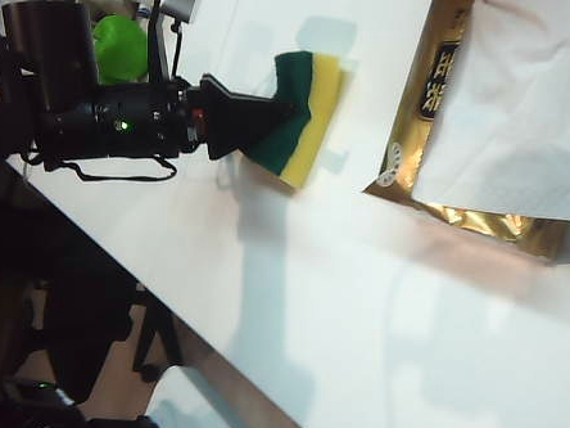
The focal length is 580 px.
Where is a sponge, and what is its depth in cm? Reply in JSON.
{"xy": [308, 76], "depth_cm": 45.9}
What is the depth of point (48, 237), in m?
1.75
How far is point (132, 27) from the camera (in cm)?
77.5
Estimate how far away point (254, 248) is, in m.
0.51
